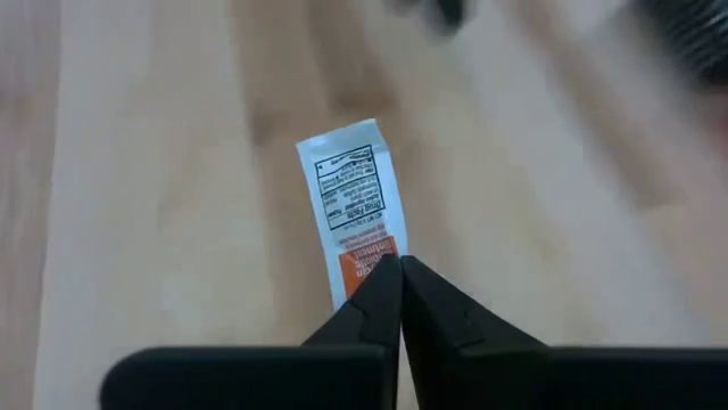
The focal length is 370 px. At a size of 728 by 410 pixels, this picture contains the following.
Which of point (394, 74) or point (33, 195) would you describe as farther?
point (394, 74)

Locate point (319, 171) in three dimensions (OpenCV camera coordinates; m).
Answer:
(-0.015, -0.011, 0.122)

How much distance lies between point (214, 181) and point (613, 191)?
0.193 meters

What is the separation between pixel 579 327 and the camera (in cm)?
15.5

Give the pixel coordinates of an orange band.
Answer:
[366,260]

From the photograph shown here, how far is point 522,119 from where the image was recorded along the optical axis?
198 millimetres

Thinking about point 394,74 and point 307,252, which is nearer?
point 307,252

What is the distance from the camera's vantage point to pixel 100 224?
0.153m

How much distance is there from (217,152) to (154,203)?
0.035 m

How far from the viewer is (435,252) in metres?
0.163

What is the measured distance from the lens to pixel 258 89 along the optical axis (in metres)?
0.190

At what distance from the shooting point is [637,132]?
0.661 feet

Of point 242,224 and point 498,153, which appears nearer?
point 242,224

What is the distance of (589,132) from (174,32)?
23.1 centimetres

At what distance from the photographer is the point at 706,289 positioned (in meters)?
0.167

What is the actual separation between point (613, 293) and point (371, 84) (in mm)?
152

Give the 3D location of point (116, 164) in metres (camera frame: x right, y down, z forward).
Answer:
(-0.112, -0.019, 0.165)

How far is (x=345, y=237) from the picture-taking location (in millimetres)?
118
